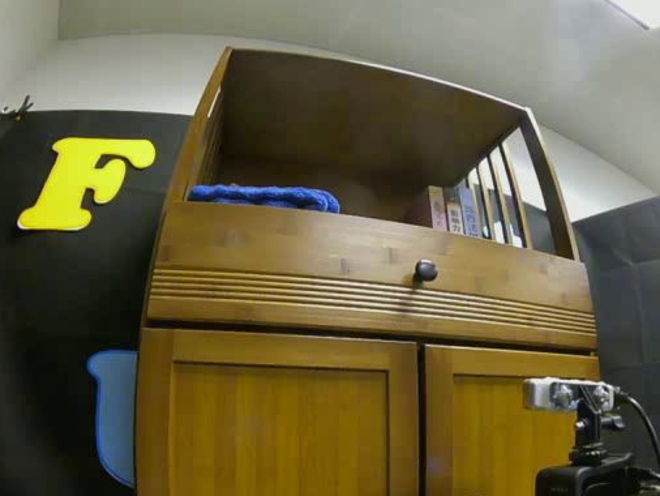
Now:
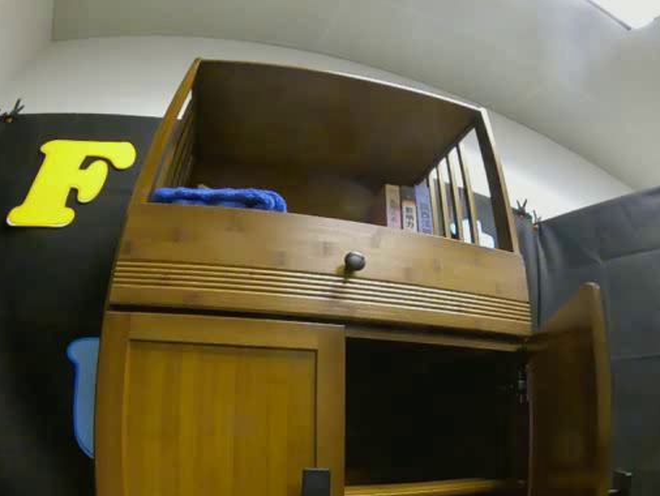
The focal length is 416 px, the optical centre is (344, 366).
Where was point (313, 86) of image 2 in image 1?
[351, 80]
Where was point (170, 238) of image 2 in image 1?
[214, 242]
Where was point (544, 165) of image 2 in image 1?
[565, 166]
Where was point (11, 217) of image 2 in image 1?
[22, 220]
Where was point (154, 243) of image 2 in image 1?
[196, 248]
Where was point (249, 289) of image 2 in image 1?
[309, 301]
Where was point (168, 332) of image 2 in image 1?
[219, 351]
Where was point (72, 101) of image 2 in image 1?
[83, 98]
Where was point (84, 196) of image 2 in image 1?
[101, 197]
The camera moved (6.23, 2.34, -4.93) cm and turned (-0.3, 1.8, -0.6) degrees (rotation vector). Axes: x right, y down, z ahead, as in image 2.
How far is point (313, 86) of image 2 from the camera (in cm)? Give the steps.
Same point in image 1: (351, 80)
Lens distortion: too large to triangulate
Depth ≈ 65.8 cm
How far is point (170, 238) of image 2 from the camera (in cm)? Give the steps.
Same point in image 1: (214, 242)
Lens distortion: too large to triangulate
Depth ≈ 44.6 cm
